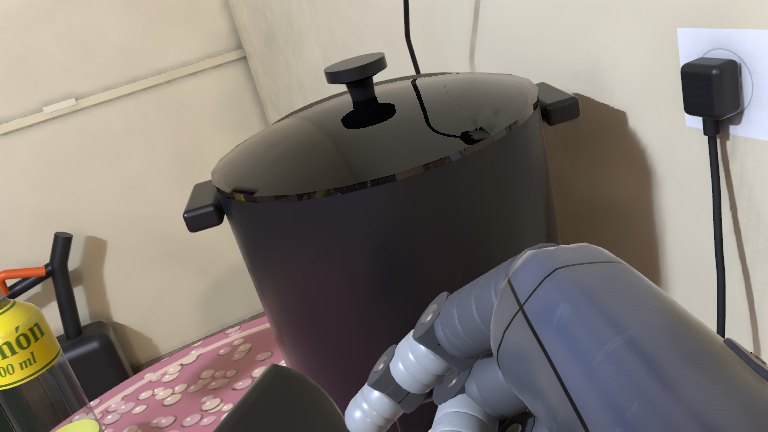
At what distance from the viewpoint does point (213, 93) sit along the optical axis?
2.105 metres

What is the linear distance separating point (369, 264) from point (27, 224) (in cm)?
184.3

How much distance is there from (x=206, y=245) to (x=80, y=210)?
39.3 cm

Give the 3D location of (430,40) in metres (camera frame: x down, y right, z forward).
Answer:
(-0.232, 0.061, 0.899)

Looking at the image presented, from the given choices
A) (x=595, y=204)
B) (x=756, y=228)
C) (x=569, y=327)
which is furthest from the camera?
(x=595, y=204)

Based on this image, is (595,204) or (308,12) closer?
(595,204)

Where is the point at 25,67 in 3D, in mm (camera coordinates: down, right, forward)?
(-413, -997, 1891)

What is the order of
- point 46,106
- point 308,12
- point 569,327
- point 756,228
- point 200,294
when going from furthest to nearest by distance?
point 200,294 > point 46,106 > point 308,12 > point 756,228 > point 569,327

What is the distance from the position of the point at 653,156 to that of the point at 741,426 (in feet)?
1.801

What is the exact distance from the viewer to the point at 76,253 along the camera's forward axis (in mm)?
2072

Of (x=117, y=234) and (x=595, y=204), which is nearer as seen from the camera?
(x=595, y=204)

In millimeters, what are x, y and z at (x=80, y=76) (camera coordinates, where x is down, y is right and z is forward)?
(-400, -870, 1950)

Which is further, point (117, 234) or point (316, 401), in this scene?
point (117, 234)

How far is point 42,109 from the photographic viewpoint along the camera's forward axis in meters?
1.935

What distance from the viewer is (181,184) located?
7.021 feet

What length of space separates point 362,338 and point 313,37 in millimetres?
994

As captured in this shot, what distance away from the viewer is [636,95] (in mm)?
579

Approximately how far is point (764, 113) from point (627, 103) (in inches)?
5.37

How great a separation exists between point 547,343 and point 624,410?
0.024 m

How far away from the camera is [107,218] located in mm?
2081

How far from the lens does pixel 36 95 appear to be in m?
1.920

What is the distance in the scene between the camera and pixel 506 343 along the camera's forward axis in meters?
0.124

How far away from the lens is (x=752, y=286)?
54.0 centimetres
